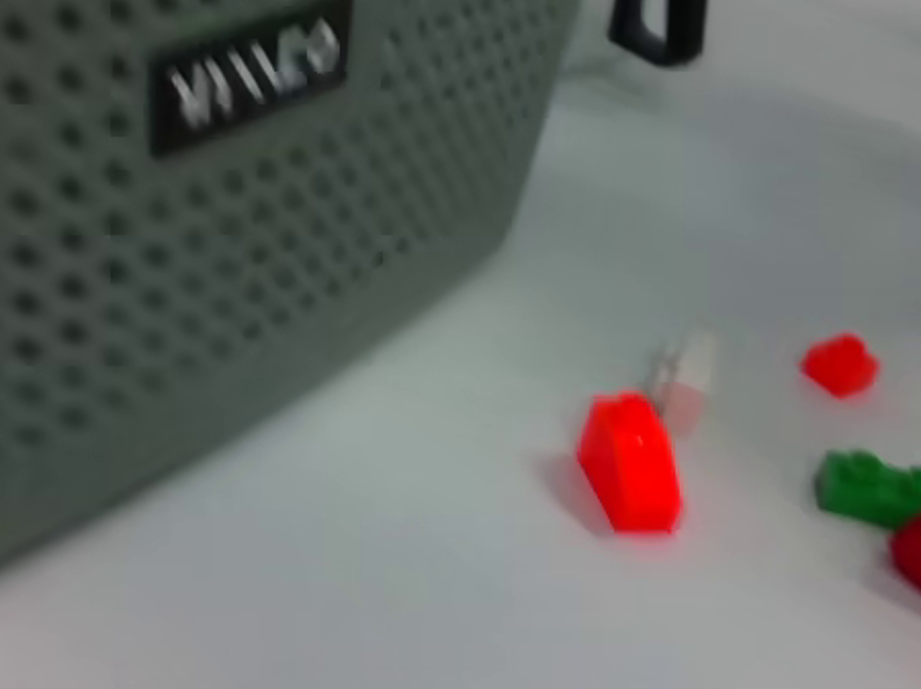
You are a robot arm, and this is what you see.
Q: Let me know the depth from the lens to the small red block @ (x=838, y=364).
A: Estimated at 383 mm.
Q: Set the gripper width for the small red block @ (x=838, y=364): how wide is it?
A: The small red block @ (x=838, y=364): about 18 mm.
